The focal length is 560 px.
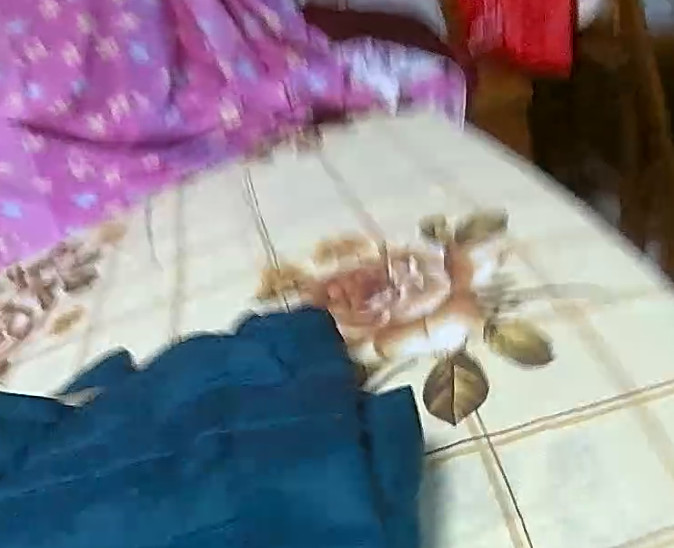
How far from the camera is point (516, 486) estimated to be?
292mm

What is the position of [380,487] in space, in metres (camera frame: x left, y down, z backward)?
(-0.020, 0.089, -0.225)

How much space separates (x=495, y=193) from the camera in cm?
57.8

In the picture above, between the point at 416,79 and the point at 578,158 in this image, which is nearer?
the point at 416,79

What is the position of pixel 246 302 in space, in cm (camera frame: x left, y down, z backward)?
(8.4, 2.6, -51.6)

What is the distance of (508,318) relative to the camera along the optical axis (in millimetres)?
412

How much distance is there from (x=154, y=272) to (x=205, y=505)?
17.10 inches

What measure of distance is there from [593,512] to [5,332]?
69.2 cm

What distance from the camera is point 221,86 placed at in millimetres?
1063

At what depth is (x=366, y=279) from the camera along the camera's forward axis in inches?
19.57

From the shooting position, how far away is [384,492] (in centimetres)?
22.4

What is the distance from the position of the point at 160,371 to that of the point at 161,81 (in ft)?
2.766

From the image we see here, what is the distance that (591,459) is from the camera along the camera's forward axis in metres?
0.295

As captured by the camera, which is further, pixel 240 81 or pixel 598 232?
pixel 240 81

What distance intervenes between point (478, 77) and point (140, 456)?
101.4 cm

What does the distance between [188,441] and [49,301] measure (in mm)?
491

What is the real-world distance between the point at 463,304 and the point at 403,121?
478 mm

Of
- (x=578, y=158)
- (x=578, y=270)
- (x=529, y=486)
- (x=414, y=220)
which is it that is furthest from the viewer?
(x=578, y=158)

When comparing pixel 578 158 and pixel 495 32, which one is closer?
pixel 495 32

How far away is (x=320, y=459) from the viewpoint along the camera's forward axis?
24.3 cm

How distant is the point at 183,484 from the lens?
9.95 inches

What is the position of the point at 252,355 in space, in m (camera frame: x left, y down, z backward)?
(0.052, 0.050, -0.341)

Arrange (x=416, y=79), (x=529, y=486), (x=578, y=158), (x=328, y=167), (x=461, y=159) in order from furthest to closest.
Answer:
(x=578, y=158) → (x=416, y=79) → (x=328, y=167) → (x=461, y=159) → (x=529, y=486)
